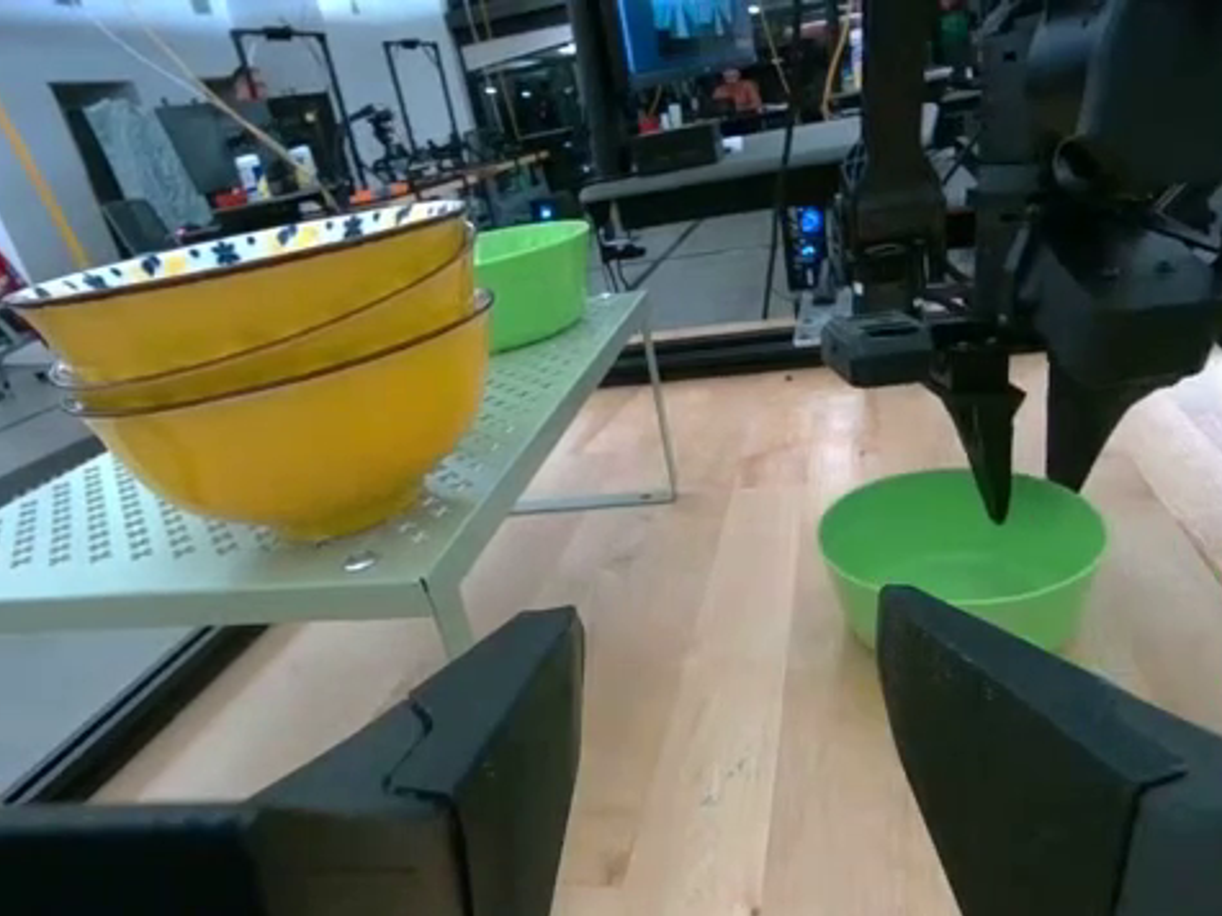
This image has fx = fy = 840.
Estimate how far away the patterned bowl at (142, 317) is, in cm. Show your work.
Actual size ≈ 10.0 cm
Edge pixels: (47, 339), (463, 243)
Size in pixels = √((463 − 47)² + (339 − 243)²) = 427 px
Depth = focal length × actual size / size in pixels = 840 × 10.0 / 427 = 19.7 cm
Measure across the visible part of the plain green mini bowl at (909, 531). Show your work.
Actual size ≈ 11.3 cm
Edge pixels: (823, 558), (1099, 562)
Size in pixels = √((1099 − 823)² + (562 − 558)²) = 276 px
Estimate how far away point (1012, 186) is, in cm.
32.1
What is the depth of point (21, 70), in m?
3.626
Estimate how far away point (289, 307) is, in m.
0.189
